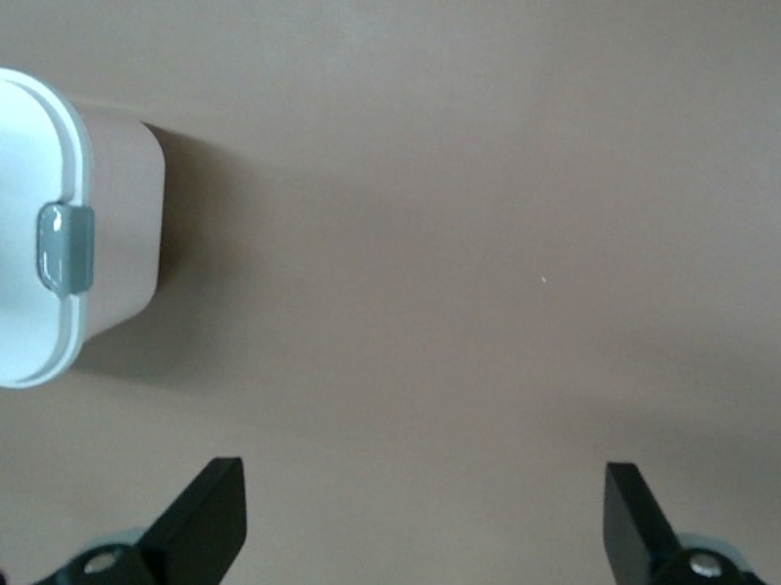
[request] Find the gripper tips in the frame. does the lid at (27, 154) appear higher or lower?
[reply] higher
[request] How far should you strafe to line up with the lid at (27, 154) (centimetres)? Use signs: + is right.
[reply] -27.8
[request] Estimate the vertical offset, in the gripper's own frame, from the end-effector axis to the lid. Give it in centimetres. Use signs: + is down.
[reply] -9.8
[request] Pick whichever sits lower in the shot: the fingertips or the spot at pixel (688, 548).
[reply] the spot at pixel (688, 548)
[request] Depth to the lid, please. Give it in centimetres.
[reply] 39.8
